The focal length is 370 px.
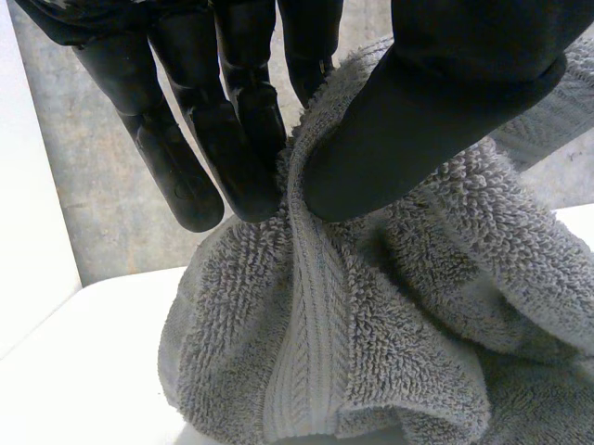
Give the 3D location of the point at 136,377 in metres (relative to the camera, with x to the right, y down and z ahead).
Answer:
(-0.168, 0.159, 0.378)

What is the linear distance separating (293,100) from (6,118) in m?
0.431

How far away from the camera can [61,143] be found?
594 mm

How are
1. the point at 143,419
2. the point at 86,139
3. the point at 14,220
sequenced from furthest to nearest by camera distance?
the point at 86,139, the point at 14,220, the point at 143,419

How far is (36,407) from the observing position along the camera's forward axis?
0.357 metres

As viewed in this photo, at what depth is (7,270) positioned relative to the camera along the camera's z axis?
19.03 inches

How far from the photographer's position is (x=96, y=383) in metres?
0.379

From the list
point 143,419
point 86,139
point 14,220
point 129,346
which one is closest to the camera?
point 143,419

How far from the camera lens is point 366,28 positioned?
24.75 inches

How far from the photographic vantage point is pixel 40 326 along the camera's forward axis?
512 millimetres

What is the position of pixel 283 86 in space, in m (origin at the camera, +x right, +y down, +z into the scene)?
(-0.025, -0.240, 0.628)

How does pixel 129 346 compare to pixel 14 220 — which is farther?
pixel 14 220

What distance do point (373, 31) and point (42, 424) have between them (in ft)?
2.317

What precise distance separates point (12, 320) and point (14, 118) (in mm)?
292

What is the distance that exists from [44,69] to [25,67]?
0.026m

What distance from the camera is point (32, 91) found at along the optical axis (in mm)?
572

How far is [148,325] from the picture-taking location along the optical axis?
0.472m

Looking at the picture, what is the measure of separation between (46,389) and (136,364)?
91 mm

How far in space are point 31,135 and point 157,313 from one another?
1.134ft

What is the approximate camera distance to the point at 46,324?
51.4 centimetres

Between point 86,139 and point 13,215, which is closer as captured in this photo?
point 13,215

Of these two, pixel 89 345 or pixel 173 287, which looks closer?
pixel 89 345

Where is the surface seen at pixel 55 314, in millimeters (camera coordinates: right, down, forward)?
(-362, 133, 538)
